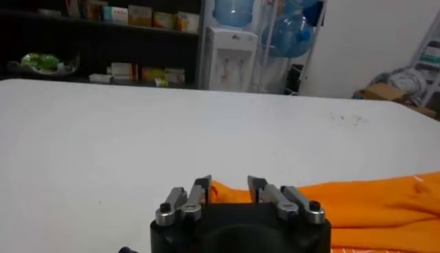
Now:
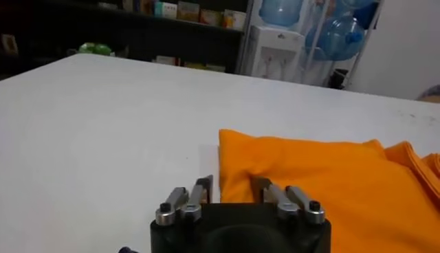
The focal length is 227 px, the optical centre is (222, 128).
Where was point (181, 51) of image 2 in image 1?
[138, 58]
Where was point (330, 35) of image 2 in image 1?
[282, 33]
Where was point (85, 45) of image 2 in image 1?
[28, 56]
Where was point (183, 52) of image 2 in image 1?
[140, 58]
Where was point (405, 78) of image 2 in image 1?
[356, 68]
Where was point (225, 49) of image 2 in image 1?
[183, 51]
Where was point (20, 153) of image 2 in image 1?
out of view
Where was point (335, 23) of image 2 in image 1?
[286, 21]
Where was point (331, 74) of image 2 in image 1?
[288, 69]
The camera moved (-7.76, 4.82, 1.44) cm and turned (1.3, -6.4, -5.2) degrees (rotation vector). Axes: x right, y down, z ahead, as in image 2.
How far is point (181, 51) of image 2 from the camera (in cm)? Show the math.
In image 1: (138, 58)
Lens distortion: small
Without the rotation = (138, 58) rotated by (-1.3, 6.4, 5.2) degrees = (172, 60)
Disparity in x = 172 − 181 = -9 px, too small to triangulate
Estimated depth ≈ 174.9 cm
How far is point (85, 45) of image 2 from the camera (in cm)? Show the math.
In image 1: (28, 56)
Lens distortion: small
Without the rotation = (28, 56) rotated by (-1.3, 6.4, 5.2) degrees = (76, 52)
Disparity in x = 76 − 85 = -9 px, too small to triangulate
Estimated depth ≈ 150.2 cm
